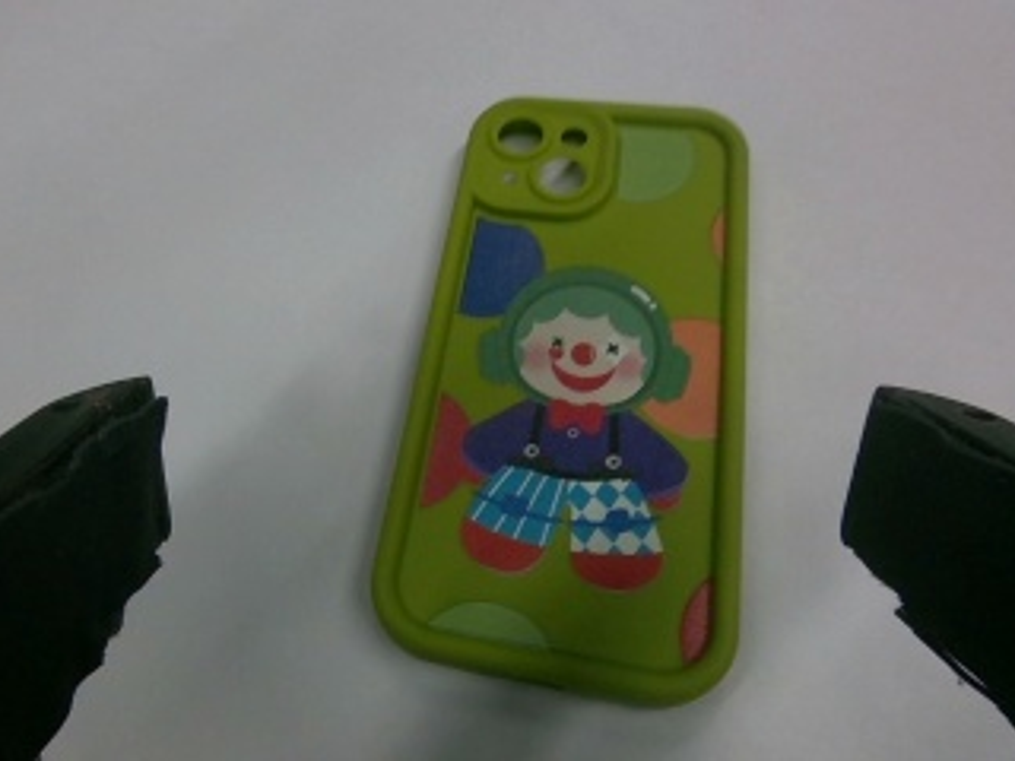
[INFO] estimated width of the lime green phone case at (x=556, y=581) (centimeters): 7.4
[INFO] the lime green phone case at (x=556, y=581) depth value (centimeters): 14.3
